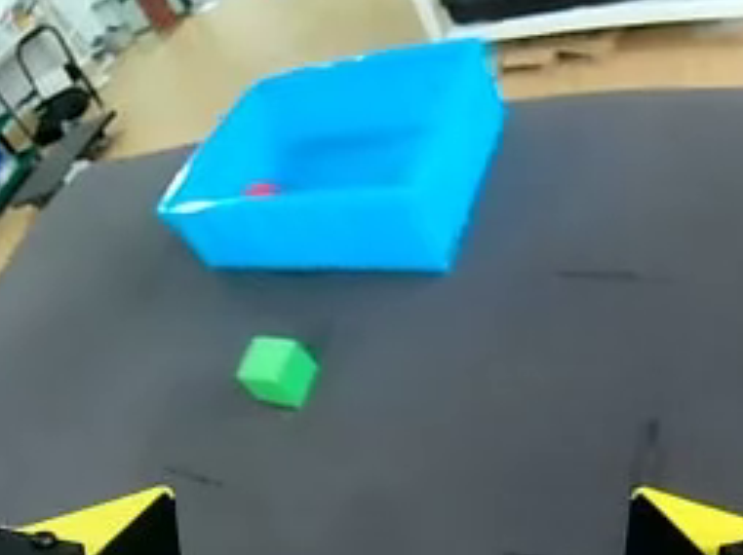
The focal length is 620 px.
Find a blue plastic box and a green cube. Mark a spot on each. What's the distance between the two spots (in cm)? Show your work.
Blue plastic box: at (349, 162), depth ≈ 51.1 cm
Green cube: at (276, 372), depth ≈ 34.8 cm
Offset across the image ≈ 15.6 cm
Depth offset = 51.1 - 34.8 = 16.3 cm
Total distance = sqrt(offset across the image^2 + depth offset^2) = sqrt(15.6^2 + 16.3^2) = 22.6 cm
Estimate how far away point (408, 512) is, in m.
0.29
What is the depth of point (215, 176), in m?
0.48
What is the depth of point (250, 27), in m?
3.15
